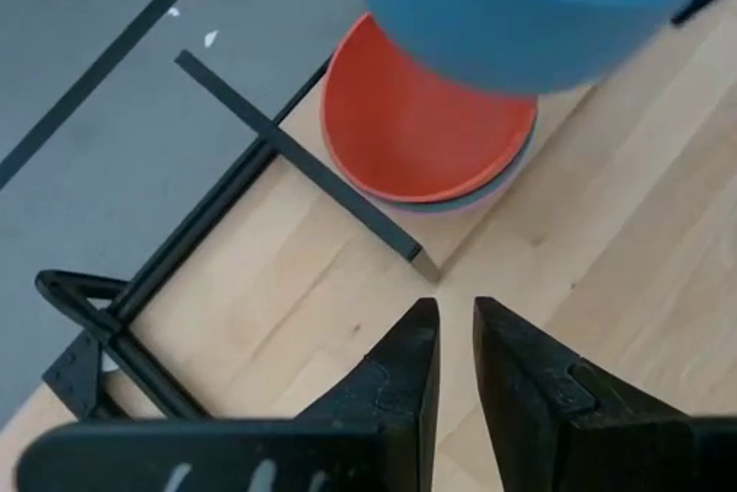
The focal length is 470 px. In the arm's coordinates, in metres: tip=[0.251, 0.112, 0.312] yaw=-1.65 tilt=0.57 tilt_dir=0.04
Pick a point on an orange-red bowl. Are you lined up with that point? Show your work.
Orange-red bowl: pixel (421, 122)
Spot straight below the gripper: (457, 331)
Gap right in the picture: about -0.023 m
Gap up in the picture: about 0.151 m
Picture right, in the arm's axes = (cos(yaw), sin(yaw)) = (cos(-1.65), sin(-1.65)) = (-0.079, -0.997)
Picture up, in the arm's axes = (-sin(yaw), cos(yaw)) = (0.997, -0.079)
Move = gap right * picture right + gap up * picture up = -0.023 * (-0.079, -0.997) + 0.151 * (0.997, -0.079) = (0.152, 0.011) m
New position = tip + move = (0.251, 0.112) + (0.152, 0.011) = (0.403, 0.123) m
Distance to move = sqrt(0.152^2 + 0.011^2) = 0.152 m
Lined up (within 0.02 m)? 0.152 >= 0.02, so no
